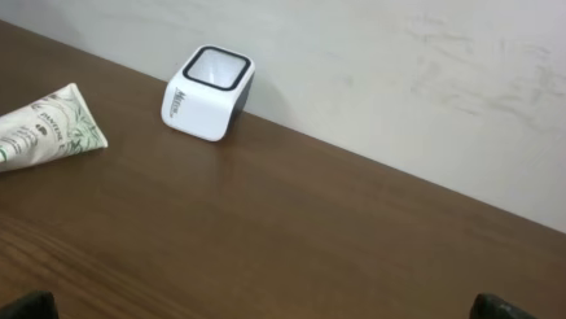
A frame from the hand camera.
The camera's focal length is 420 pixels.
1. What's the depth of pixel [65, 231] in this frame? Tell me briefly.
Approximately 34cm.
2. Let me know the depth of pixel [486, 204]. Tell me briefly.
It's 61cm away.
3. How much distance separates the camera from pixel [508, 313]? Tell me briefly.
Its depth is about 8cm.
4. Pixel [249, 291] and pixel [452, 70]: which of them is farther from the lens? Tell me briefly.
The more distant is pixel [452, 70].
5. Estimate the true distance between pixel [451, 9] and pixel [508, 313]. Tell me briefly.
Around 52cm, point to point.
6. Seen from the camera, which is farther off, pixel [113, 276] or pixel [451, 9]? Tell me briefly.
It's pixel [451, 9].
